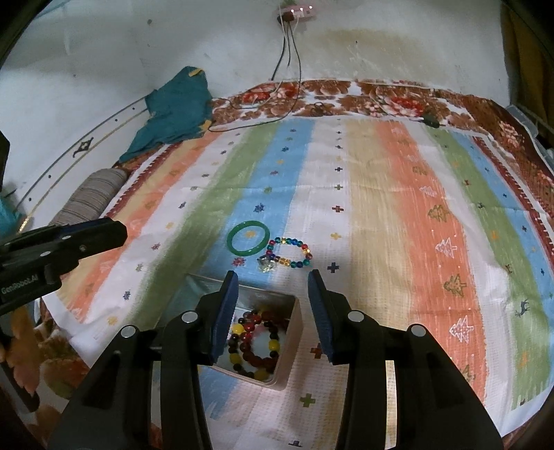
Who's closer to the camera, the tin at (294, 332) or the spot at pixel (392, 162)?
Options: the spot at pixel (392, 162) | the tin at (294, 332)
the tin at (294, 332)

How far is the spot at pixel (454, 201) from where the picture was taken?
Options: 173 mm | 306 mm | 544 mm
306 mm

how far away is the tin at (294, 332) from the spot at pixel (454, 201)
Options: 553 mm | 383 mm | 266 mm
383 mm

closer to camera: the spot at pixel (194, 317) or the spot at pixel (288, 75)?
Options: the spot at pixel (194, 317) | the spot at pixel (288, 75)
the spot at pixel (194, 317)

dist the spot at pixel (346, 320) to the spot at pixel (288, 75)?
Options: 1077 mm | 646 mm
1077 mm

